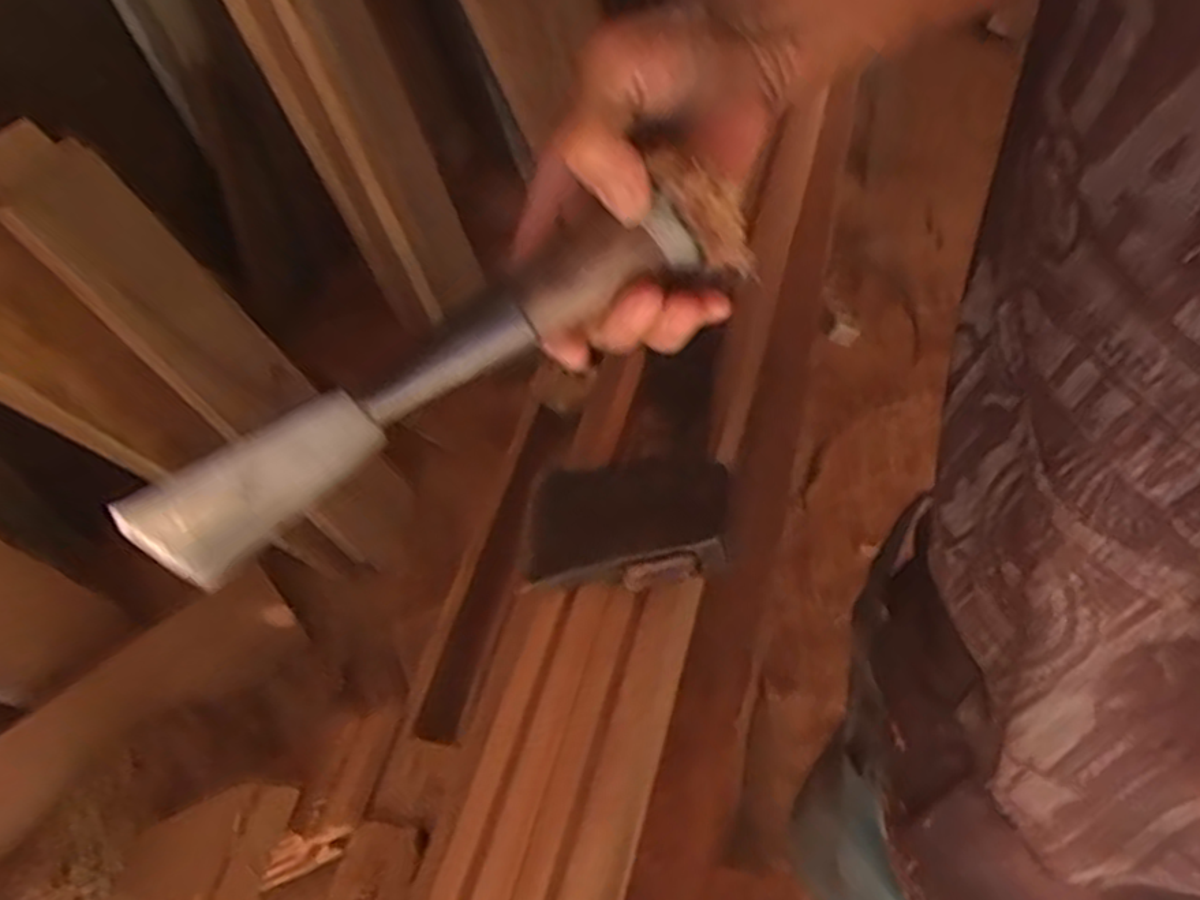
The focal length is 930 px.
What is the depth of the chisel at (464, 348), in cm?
35.7
